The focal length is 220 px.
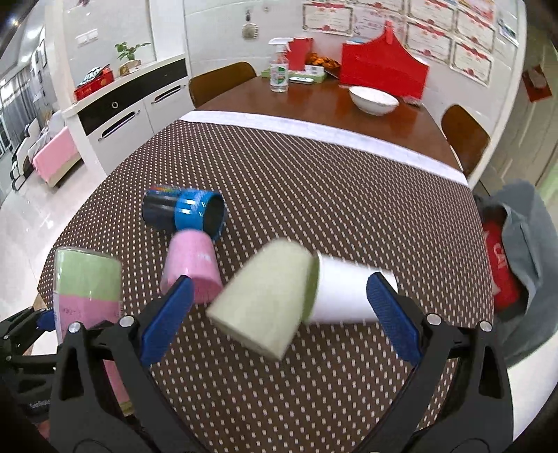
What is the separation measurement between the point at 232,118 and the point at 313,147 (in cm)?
25.1

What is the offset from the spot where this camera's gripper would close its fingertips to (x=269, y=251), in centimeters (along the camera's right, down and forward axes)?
(-1.2, -0.2, 7.8)

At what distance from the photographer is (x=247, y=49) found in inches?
40.05

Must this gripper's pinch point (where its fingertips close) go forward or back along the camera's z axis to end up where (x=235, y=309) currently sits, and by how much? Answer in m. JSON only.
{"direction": "forward", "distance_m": 0.027}

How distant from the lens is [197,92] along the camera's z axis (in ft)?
2.313

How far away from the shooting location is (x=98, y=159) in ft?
2.741

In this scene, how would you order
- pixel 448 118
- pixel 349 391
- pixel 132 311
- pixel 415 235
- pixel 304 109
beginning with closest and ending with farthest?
pixel 349 391 → pixel 132 311 → pixel 415 235 → pixel 304 109 → pixel 448 118

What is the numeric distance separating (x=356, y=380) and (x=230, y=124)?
0.577 m

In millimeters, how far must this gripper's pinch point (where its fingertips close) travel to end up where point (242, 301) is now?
56

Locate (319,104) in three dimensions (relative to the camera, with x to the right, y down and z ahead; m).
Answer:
(0.125, -0.358, 0.617)

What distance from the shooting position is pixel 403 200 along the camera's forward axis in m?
0.336

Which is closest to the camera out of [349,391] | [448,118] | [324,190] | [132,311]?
[349,391]

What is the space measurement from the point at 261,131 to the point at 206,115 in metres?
0.214

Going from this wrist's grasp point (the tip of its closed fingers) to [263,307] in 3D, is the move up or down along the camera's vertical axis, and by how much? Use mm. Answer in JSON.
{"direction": "down", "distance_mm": 36}

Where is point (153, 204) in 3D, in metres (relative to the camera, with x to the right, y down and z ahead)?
(-0.171, -0.015, 0.253)

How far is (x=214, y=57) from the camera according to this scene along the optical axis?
1.107 m

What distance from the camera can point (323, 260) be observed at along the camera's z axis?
19.3 cm

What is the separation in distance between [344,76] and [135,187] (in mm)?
955

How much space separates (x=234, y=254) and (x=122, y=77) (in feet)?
4.224

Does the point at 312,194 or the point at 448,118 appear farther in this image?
the point at 448,118

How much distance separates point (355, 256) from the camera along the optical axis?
0.885ft

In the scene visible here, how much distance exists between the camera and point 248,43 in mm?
980

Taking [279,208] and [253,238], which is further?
[279,208]

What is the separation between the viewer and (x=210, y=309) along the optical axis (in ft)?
0.543

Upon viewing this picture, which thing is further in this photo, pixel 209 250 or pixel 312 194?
pixel 312 194

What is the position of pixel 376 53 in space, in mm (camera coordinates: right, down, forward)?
(423, -712, 675)

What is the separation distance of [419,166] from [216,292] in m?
0.468
